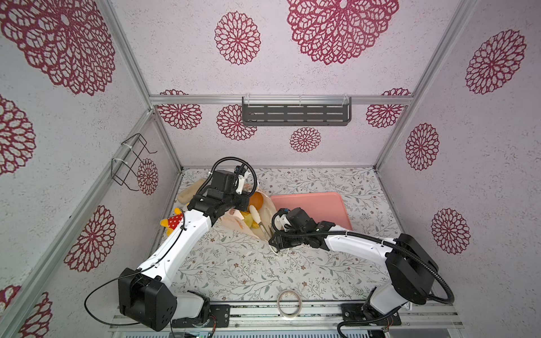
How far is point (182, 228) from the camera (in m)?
0.489
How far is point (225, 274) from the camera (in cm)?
85.4
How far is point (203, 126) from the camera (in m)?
1.069
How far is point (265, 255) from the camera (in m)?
0.907
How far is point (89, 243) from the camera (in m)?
0.660
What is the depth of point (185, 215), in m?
0.523
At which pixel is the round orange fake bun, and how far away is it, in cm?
(256, 199), 93.2 cm
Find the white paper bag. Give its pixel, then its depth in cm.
(269, 211), 95.9 cm
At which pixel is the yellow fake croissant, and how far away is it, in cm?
(247, 217), 88.1 cm
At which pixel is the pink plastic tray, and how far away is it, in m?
(332, 208), 1.059 m
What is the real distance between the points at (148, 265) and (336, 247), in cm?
46.5
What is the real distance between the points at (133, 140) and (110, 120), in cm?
10.0
